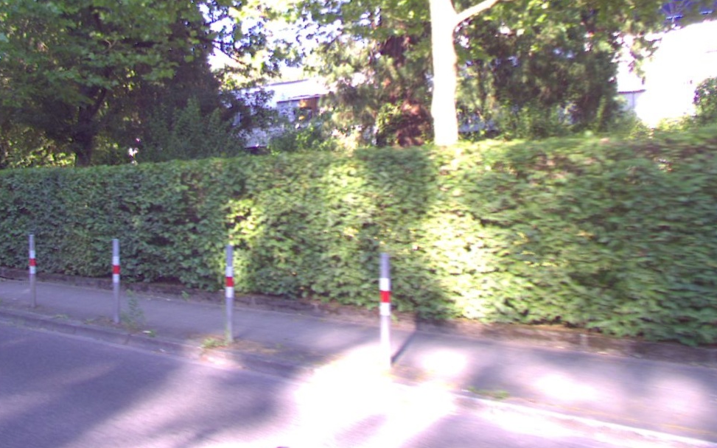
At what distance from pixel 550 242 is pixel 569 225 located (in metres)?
0.24

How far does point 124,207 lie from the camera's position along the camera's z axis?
10.4 metres

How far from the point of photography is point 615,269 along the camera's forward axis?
7227 millimetres

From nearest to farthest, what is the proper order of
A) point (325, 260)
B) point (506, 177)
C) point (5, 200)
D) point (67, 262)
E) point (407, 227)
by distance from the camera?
1. point (506, 177)
2. point (407, 227)
3. point (325, 260)
4. point (67, 262)
5. point (5, 200)

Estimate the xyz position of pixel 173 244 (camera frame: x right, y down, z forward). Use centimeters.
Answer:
(-277, 30, 1077)

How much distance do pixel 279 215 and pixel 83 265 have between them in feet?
13.3

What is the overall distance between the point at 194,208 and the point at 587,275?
4.92 metres

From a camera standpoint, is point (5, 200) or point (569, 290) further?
point (5, 200)

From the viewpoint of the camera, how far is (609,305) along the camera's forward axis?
22.9ft

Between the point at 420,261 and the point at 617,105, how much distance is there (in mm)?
16123

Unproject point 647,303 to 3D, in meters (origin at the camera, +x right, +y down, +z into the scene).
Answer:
(2.43, 0.64, 6.79)

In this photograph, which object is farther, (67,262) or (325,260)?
(67,262)

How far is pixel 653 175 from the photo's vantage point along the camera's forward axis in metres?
7.49

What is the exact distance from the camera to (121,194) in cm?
1048

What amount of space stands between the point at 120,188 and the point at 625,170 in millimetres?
6739

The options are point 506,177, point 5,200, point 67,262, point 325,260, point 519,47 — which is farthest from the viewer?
point 519,47

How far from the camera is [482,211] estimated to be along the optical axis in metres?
7.46

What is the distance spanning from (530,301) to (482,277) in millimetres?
496

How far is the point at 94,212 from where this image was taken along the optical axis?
11.8 metres

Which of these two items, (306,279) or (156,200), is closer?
(306,279)

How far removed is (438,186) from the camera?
7.81 m

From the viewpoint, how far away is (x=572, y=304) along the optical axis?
7154mm

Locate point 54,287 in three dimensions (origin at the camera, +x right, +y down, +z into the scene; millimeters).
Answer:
(-4979, 1029, 11593)
